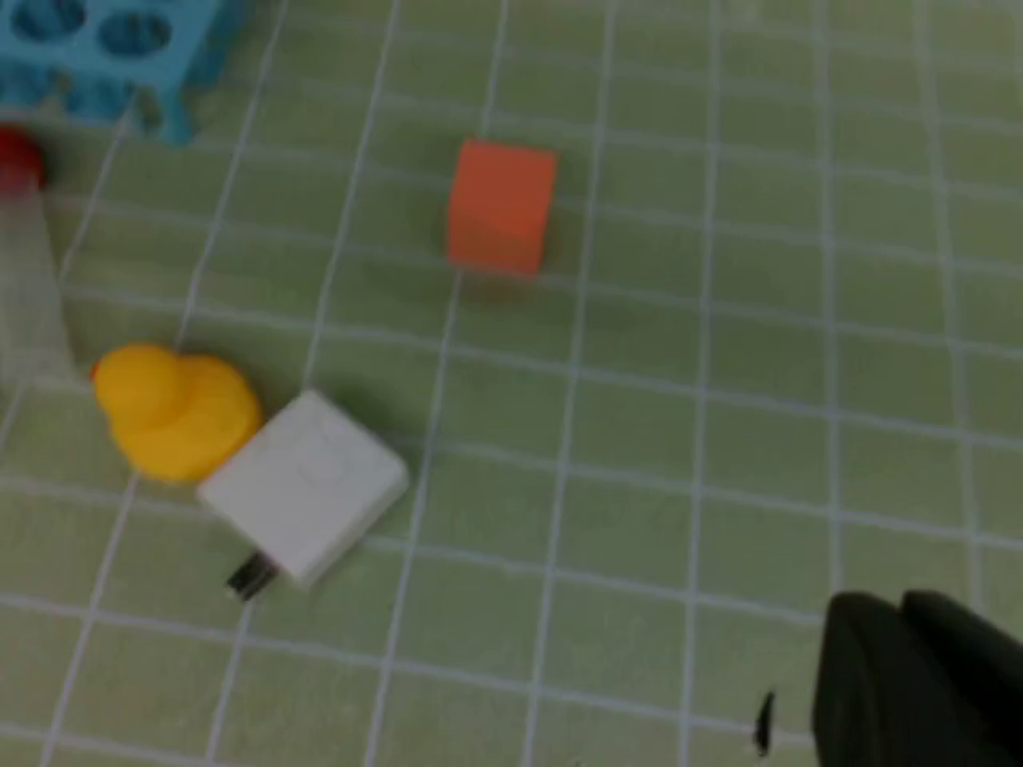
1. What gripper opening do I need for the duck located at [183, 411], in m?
0.047 m
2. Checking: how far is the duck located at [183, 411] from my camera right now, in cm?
33.2 cm
